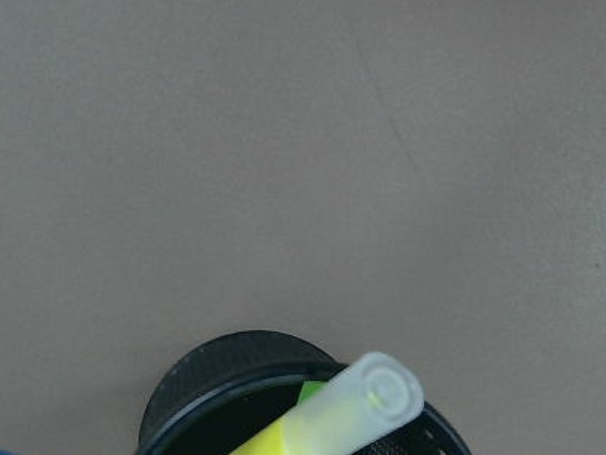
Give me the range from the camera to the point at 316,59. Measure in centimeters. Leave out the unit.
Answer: 25.8
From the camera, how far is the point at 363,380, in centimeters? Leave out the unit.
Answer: 15.1
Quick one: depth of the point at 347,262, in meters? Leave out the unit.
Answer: 0.258
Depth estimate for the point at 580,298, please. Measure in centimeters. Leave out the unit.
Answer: 27.2
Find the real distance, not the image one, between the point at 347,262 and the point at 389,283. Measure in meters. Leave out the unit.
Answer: 0.017
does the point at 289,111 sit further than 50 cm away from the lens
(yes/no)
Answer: No.
